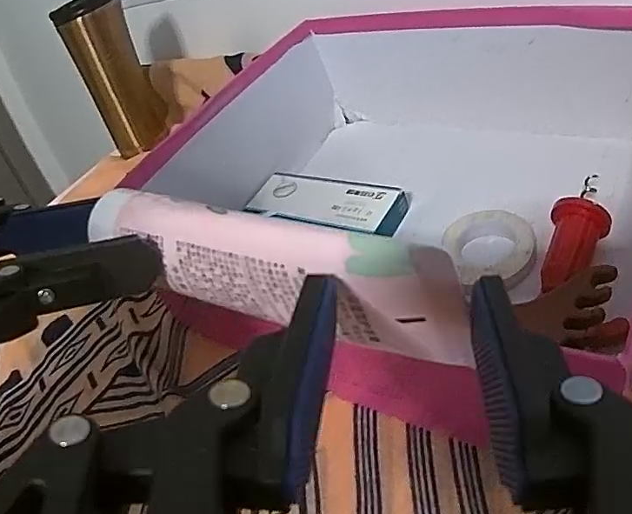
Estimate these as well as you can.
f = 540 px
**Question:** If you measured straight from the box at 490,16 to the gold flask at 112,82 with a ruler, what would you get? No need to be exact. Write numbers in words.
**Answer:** forty-two centimetres

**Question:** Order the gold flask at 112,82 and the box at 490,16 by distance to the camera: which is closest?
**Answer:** the box

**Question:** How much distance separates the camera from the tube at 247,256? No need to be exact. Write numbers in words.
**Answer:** fifteen centimetres

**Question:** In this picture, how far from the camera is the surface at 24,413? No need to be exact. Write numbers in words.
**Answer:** thirty-five centimetres

